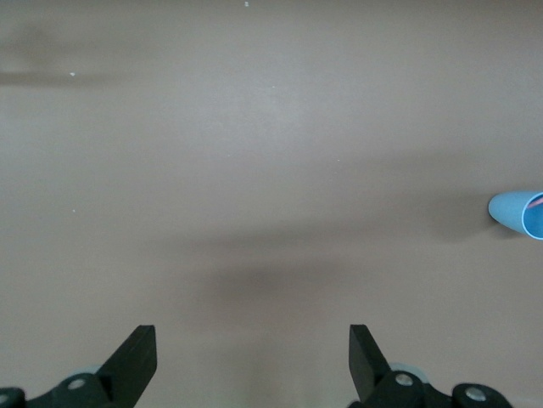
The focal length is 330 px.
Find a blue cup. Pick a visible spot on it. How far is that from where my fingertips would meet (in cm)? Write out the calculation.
Where the fingertips would meet: pixel (253, 332), depth: about 16.4 cm
Blue cup: pixel (519, 212), depth: about 53.0 cm
Ahead = object depth - fingertip depth = 53.0 - 16.4 = 36.6 cm
Right of the fingertips: about 41.0 cm
Down from the fingertips: about -5.4 cm
Total distance = sqrt(ahead^2 + right^2 + down^2) = sqrt(36.6^2 + 41.0^2 + (-5.4)^2) = 55.2 cm
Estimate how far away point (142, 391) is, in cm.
13.4
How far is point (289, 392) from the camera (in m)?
0.682
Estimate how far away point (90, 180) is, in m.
0.606
